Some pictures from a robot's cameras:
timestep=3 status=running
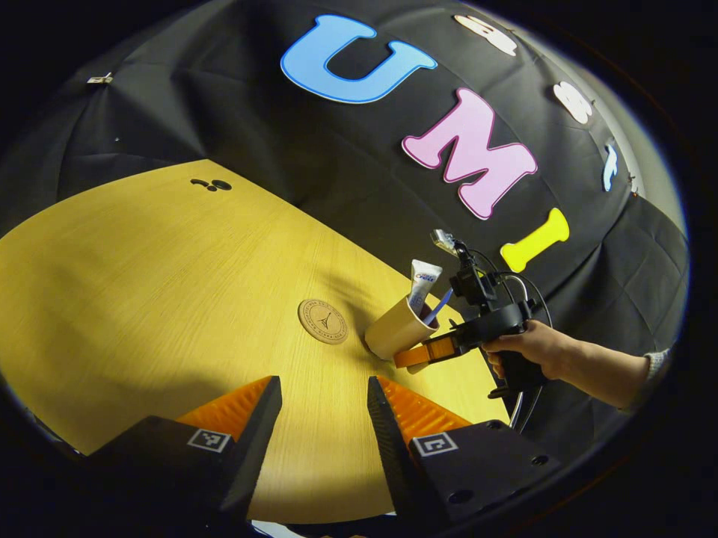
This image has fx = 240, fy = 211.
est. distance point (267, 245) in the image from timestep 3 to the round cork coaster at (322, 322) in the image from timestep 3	7 inches
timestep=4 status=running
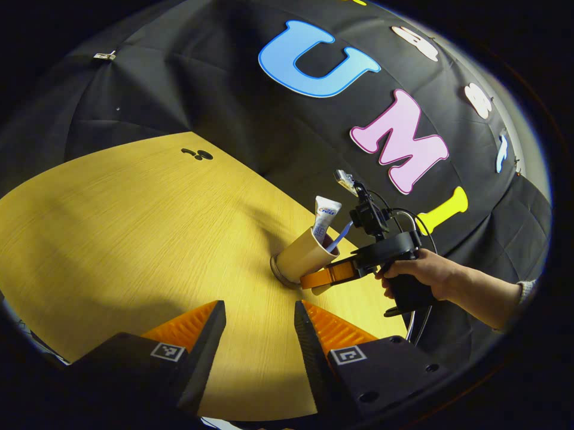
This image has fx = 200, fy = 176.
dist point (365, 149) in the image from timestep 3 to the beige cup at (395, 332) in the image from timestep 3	19 inches
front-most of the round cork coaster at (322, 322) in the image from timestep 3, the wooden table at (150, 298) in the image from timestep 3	the wooden table
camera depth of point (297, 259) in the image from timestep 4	13 inches
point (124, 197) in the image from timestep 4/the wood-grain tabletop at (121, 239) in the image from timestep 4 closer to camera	the wood-grain tabletop at (121, 239) in the image from timestep 4
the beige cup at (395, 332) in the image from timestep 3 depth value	13 inches
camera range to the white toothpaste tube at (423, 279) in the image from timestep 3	14 inches
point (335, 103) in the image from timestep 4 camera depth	19 inches
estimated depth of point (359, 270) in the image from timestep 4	10 inches
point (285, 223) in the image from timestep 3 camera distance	20 inches
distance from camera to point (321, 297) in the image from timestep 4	14 inches
